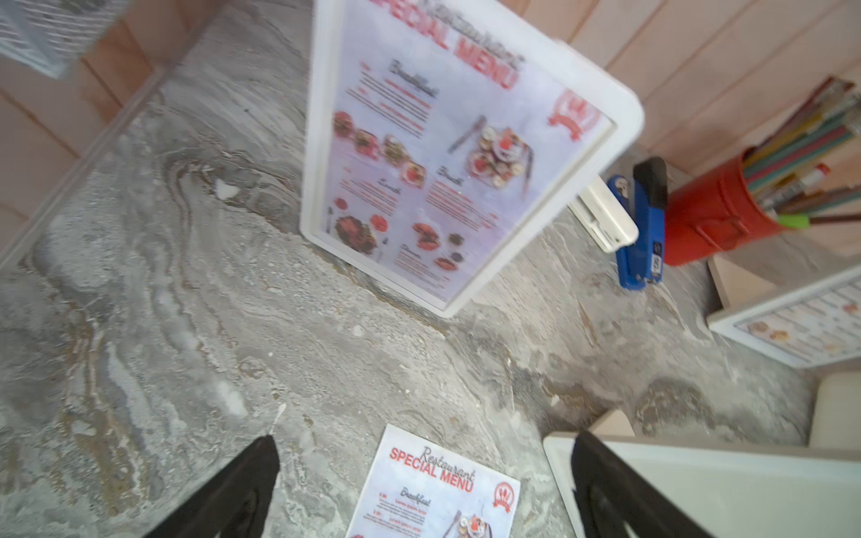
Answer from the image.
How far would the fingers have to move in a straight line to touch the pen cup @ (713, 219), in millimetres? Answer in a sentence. From the fingertips, the distance to the pen cup @ (713, 219) comes to 407 millimetres.
